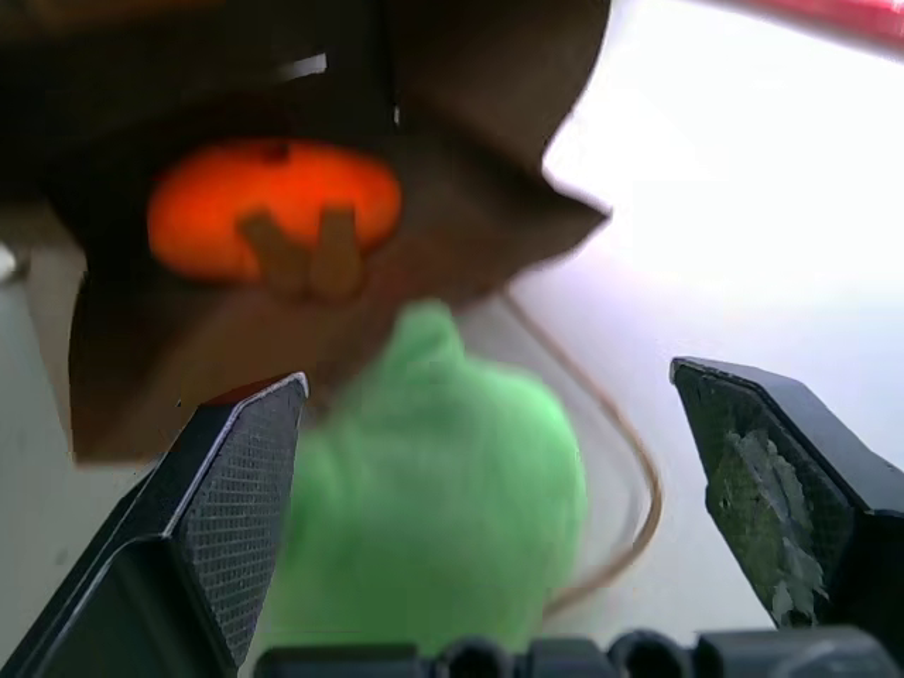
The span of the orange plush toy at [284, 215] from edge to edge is 2.2 inches.
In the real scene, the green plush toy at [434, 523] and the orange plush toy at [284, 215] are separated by 5.3 inches, point to point.
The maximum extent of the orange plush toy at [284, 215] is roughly 3.5 inches.
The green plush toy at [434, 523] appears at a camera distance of 4.8 inches.
